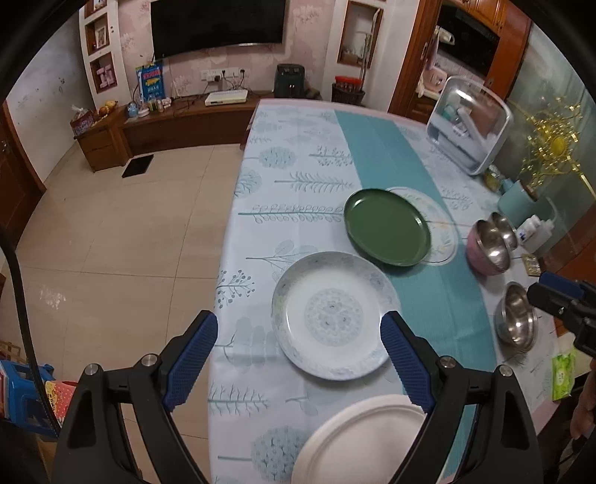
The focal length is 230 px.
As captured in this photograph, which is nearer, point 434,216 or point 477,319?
point 477,319

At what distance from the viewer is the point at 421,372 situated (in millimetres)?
67

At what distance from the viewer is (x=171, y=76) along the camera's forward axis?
4.354 ft

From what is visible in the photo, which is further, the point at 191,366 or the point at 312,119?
the point at 312,119

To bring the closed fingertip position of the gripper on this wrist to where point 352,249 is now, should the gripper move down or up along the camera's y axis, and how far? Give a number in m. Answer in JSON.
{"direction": "up", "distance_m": 0.040}

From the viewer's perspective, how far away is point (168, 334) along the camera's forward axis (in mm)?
911

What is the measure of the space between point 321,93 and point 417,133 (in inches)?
51.92

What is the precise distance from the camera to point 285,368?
0.261 m

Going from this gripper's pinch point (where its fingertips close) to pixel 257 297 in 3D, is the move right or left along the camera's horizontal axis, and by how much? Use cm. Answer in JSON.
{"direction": "left", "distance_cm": 5.3}

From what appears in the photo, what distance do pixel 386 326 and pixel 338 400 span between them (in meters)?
0.204

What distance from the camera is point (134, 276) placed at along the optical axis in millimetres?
1034

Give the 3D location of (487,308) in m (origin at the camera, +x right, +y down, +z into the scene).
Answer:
(0.372, 0.109, 0.324)

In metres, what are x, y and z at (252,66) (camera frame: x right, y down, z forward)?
(-0.360, -1.529, 1.393)

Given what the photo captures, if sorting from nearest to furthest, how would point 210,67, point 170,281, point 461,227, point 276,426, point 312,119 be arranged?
point 276,426, point 461,227, point 312,119, point 170,281, point 210,67

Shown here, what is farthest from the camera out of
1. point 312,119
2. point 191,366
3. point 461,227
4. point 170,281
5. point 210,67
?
point 210,67

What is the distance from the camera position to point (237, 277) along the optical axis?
12.63 inches

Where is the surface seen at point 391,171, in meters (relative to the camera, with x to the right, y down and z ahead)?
(0.231, -0.198, 0.499)

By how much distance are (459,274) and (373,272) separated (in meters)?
0.208

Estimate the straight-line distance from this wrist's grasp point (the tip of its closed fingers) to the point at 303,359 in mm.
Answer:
166

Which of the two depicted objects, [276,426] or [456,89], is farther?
[456,89]

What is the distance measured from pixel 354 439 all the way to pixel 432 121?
0.860m

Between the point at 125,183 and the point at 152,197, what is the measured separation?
16.01 inches

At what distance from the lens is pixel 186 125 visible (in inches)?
57.66

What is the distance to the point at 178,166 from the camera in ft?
4.984

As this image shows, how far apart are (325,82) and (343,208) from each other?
66.81 inches

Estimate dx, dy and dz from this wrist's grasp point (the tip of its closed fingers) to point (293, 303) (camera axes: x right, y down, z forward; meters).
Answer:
(-0.004, 0.034, 0.177)

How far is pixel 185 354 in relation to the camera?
0.075 metres
